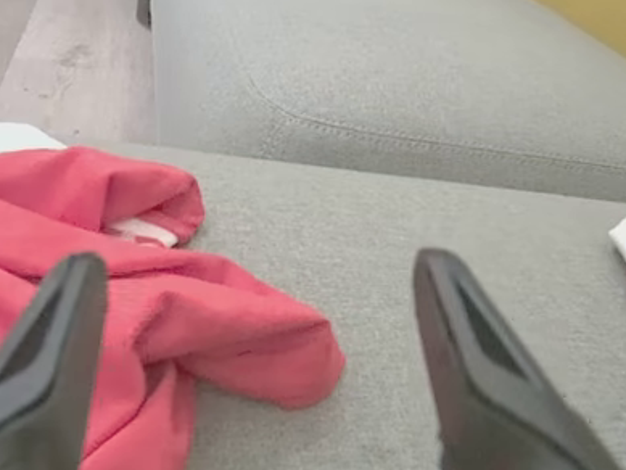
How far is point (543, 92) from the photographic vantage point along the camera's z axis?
0.740 meters

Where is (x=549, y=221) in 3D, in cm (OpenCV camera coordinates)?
(12.9, -0.8, 44.2)

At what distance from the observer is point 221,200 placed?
36.9 centimetres

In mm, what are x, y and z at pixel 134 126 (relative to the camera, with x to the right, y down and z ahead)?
(-300, -183, 1304)

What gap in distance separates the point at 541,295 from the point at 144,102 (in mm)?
1152

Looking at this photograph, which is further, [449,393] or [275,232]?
[275,232]

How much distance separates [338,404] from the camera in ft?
0.848

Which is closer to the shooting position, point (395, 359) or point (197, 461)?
point (197, 461)

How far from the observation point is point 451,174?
2.151 ft

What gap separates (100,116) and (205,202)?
99.5 cm

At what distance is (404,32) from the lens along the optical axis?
77.6 centimetres

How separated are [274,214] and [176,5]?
0.779 m

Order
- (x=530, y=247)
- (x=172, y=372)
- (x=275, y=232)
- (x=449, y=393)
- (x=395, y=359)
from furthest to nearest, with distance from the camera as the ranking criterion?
(x=530, y=247) → (x=275, y=232) → (x=395, y=359) → (x=172, y=372) → (x=449, y=393)

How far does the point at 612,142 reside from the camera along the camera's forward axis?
0.710 metres

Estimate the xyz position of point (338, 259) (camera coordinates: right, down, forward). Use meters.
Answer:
(0.011, 0.011, 0.340)

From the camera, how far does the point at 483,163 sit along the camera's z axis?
659 millimetres

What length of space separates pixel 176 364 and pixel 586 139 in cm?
55.7

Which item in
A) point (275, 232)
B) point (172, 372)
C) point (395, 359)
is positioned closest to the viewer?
point (172, 372)

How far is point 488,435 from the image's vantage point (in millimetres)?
82

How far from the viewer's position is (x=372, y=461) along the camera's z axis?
24.1 cm

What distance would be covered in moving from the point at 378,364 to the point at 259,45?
504 mm

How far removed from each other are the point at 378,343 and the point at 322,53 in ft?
1.497

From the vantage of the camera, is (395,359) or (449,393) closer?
(449,393)
